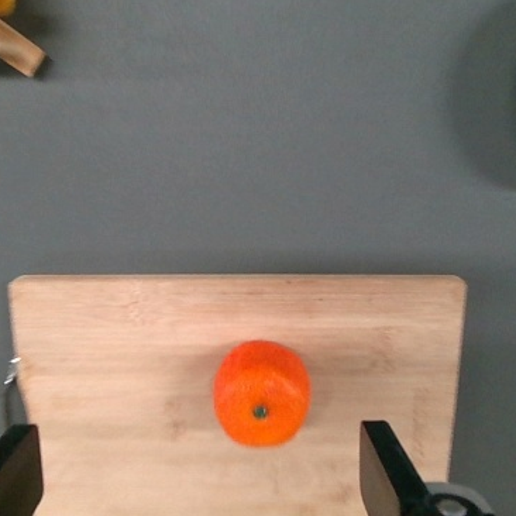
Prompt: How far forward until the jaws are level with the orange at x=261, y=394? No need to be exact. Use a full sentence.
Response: For the fingertips to be even with the orange at x=261, y=394, the arm must advance 19 centimetres.

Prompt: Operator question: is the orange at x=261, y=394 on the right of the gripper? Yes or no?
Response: yes

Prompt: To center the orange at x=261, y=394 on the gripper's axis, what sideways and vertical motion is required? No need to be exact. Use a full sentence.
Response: The in-plane displacement from the gripper axis to the orange at x=261, y=394 amounts to 3 centimetres to the right and 5 centimetres down.

